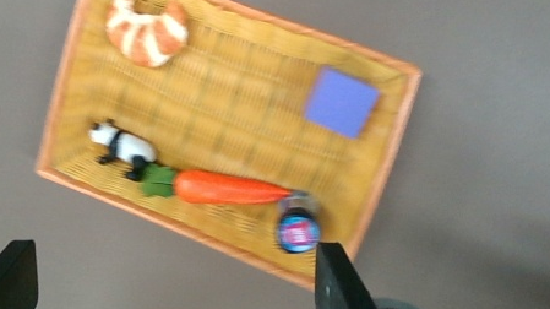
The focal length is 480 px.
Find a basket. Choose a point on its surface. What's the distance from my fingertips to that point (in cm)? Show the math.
Where the fingertips would meet: pixel (176, 270), depth ~ 16.4 cm
Basket: pixel (219, 109), depth ~ 60.8 cm
Forward = object depth - fingertip depth = 60.8 - 16.4 = 44.4 cm
Right of the fingertips ~ 2.8 cm
Down from the fingertips ~ -3.8 cm
Distance = sqrt(forward**2 + right**2 + down**2) = sqrt(44.4**2 + 2.8**2 + (-3.8)**2) = 44.7 cm
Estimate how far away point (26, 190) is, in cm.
67.0
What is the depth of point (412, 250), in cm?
59.2
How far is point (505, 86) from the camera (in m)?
0.55
